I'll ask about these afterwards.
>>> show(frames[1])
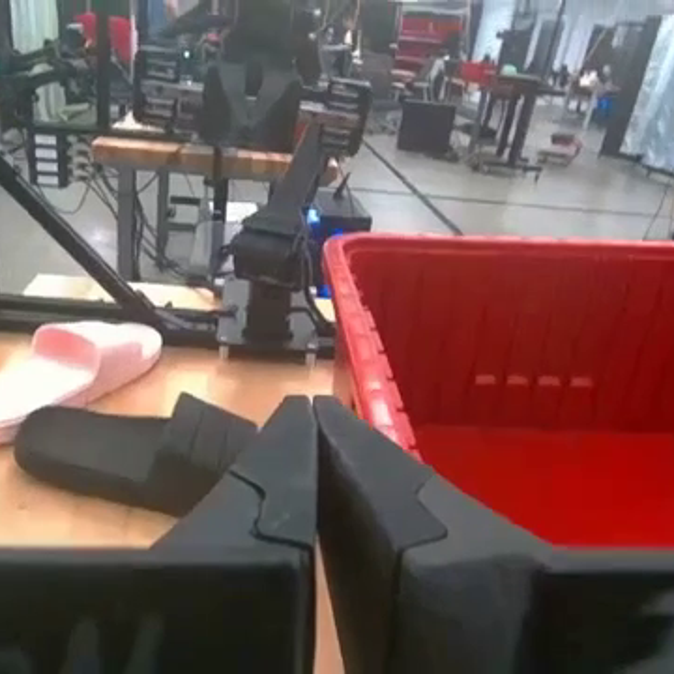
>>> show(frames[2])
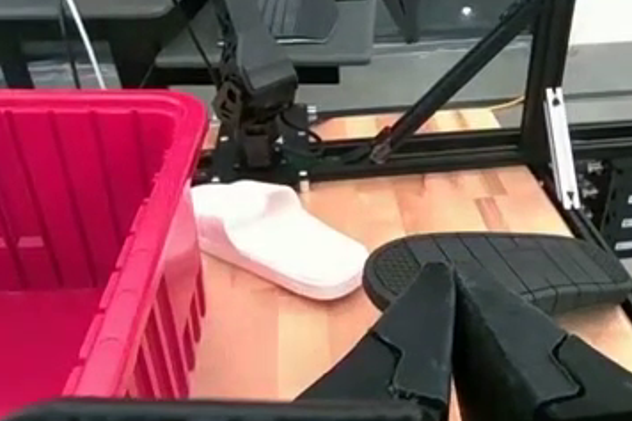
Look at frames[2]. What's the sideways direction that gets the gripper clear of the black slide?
left
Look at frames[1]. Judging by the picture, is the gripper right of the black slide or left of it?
right
